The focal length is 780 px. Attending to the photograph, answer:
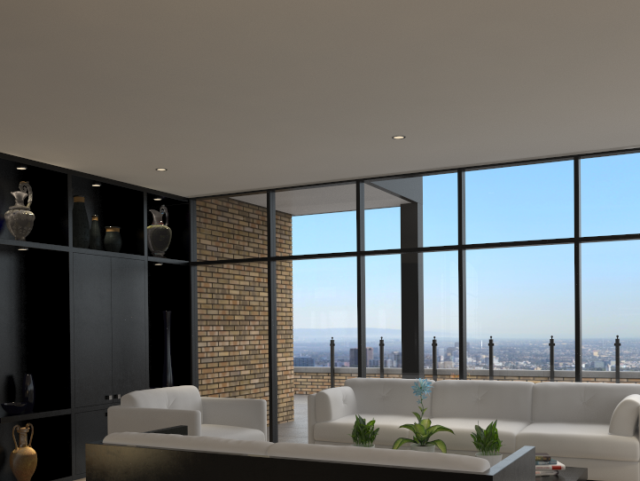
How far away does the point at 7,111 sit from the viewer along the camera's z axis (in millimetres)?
5111

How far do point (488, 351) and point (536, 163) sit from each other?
167 centimetres

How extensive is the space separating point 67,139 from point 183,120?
1.05 m

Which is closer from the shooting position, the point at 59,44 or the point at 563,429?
the point at 59,44

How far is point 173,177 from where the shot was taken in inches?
289

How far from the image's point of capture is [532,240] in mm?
6910

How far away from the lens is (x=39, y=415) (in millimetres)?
6304

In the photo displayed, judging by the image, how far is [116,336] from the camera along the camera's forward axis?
23.8 ft

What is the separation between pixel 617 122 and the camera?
5.78 m

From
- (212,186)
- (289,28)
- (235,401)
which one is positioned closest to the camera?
(289,28)

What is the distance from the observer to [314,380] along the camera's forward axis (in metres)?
7.69

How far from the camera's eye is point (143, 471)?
3.60 m

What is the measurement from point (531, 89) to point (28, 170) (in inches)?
164

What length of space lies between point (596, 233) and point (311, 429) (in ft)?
9.47

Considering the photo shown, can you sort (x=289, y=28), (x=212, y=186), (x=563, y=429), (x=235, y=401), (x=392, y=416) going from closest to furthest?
1. (x=289, y=28)
2. (x=563, y=429)
3. (x=235, y=401)
4. (x=392, y=416)
5. (x=212, y=186)

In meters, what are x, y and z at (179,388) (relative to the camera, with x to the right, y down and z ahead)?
(-1.14, 1.19, 6.21)

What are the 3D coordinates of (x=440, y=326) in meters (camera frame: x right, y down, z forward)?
(1.10, 0.78, 7.18)

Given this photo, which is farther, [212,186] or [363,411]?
[212,186]

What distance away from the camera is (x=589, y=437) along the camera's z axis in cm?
562

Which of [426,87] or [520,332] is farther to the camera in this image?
[520,332]

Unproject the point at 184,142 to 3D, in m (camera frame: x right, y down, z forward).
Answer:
(-1.03, -0.74, 6.04)

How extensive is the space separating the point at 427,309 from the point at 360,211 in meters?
1.14

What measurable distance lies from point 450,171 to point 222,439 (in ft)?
14.3
